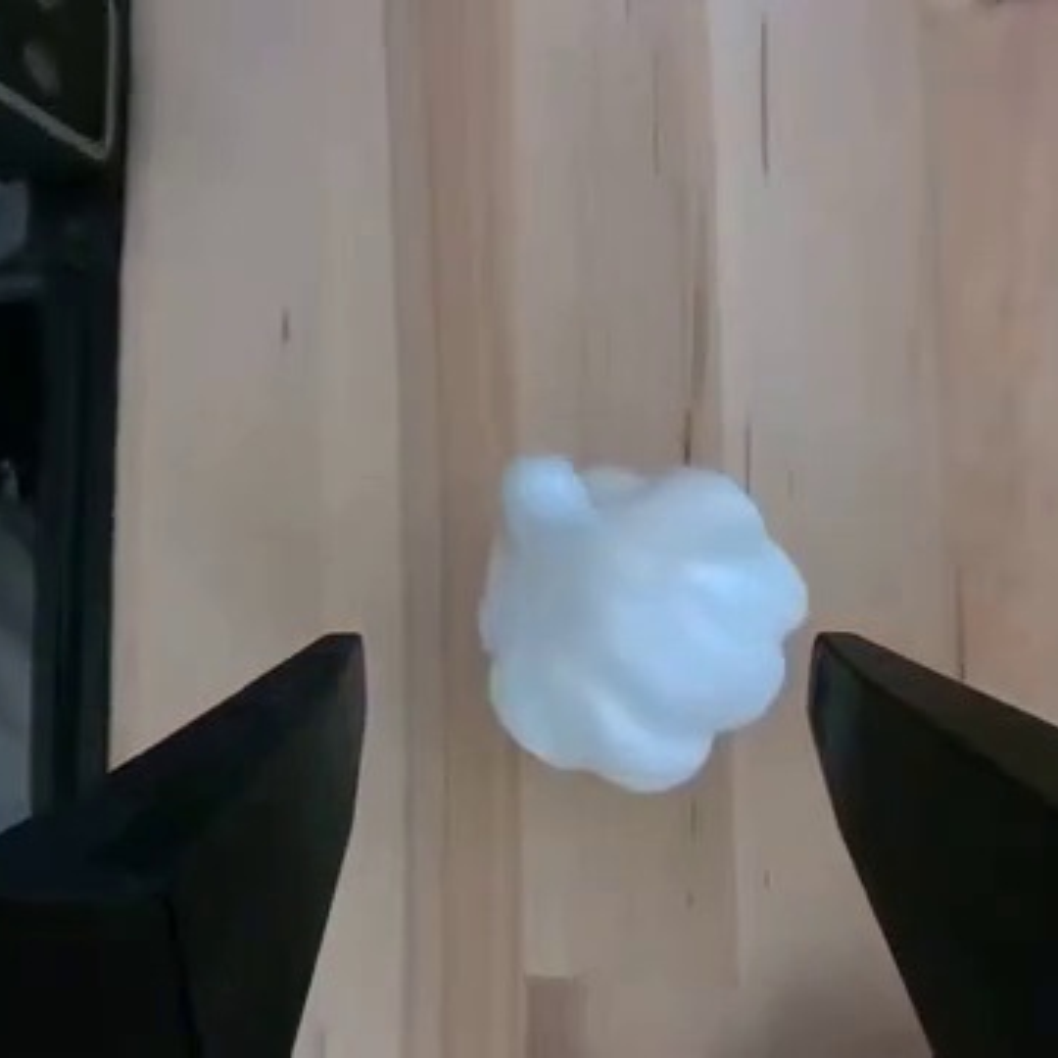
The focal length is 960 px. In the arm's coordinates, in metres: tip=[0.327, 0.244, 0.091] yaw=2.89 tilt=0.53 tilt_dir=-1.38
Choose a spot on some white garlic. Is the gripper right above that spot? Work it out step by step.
White garlic: at (636, 624)
Spot straight below the gripper: (655, 669)
Gap right in the image ≈ -0.002 m
Gap up in the image ≈ 0.008 m
Image right, in the arm's axes = (cos(yaw), sin(yaw)) = (cos(2.89), sin(2.89)) = (-0.969, 0.249)
Image up, in the arm's axes = (-sin(yaw), cos(yaw)) = (-0.249, -0.969)
Move = gap right * image right + gap up * image up = -0.002 * (-0.969, 0.249) + 0.008 * (-0.249, -0.969) = (0.000, -0.008) m
Target = tip + move = (0.327, 0.244) + (0.000, -0.008) = (0.327, 0.236) m
Distance to move = sqrt(0.000^2 + (-0.008)^2) = 0.008 m
Lined up (within 0.02 m)? 0.008 < 0.02, so yes
